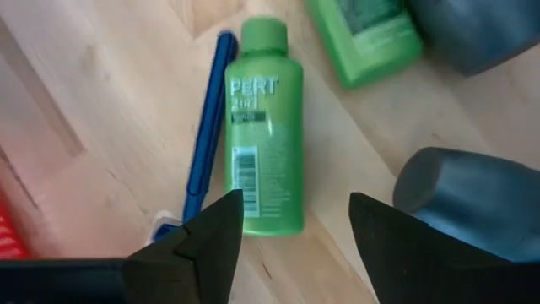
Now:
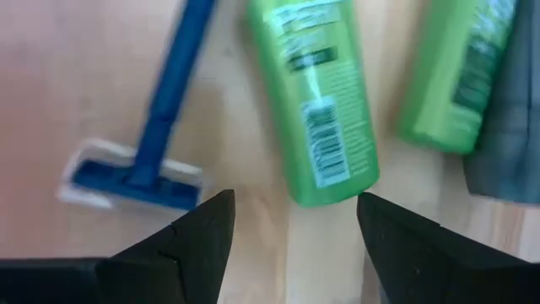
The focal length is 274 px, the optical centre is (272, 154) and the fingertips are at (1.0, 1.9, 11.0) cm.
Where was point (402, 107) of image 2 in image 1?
[334, 66]
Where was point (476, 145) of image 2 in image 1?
[422, 36]
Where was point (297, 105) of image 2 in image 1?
[231, 149]
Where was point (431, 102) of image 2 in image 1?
[342, 48]
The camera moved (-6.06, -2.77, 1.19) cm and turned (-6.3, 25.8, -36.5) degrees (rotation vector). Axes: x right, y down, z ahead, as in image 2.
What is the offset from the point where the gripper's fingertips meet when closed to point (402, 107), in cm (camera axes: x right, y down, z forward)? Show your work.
Match in image 1: (334, 66)
Lens distortion: small
Without the rotation = (334, 66) rotated by (6.3, -25.8, 36.5) degrees = (267, 54)
Shift in x = 267 − 402 = -135 px
Pixels from centre = 267 − 272 = -5 px
Depth = (focal length × move right − pixels from centre × move ahead) / shift = (274 × (-6.06) − (-5) × 1.19) / (-135) = (-1660.44 − (-5.95)) / (-135) = -1654.49 / (-135) = 12.3 cm
Right of the camera = (x − centre x) × depth / focal length = (402 − 272) × 12.3 / 274 = 5.8 cm
Down from the camera = (y − centre y) × depth / focal length = (107 − 154) × 12.3 / 274 = -2.1 cm
Offset = (right, down, depth) − fingertips = (5.8, -2.1, 12.3) − (1.0, 1.9, 11.0) = (4.8, -4.0, 1.3) cm
Between the fingers? no
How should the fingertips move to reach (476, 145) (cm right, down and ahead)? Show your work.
Match in image 1: (422, 36)
Lens distortion: small
Without the rotation = (422, 36) rotated by (6.3, -25.8, 36.5) degrees = (337, 88)
Shift in x = 337 − 476 = -139 px
Pixels from centre = 337 − 272 = 65 px
Depth = (focal length × move right − pixels from centre × move ahead) / shift = (274 × (-6.06) − 65 × 1.19) / (-139) = (-1660.44 − 77.35) / (-139) = -1737.79 / (-139) = 12.5 cm
Right of the camera = (x − centre x) × depth / focal length = (476 − 272) × 12.5 / 274 = 9.3 cm
Down from the camera = (y − centre y) × depth / focal length = (145 − 154) × 12.5 / 274 = -0.4 cm
Offset = (right, down, depth) − fingertips = (9.3, -0.4, 12.5) − (1.0, 1.9, 11.0) = (8.3, -2.3, 1.5) cm
Between the fingers? no
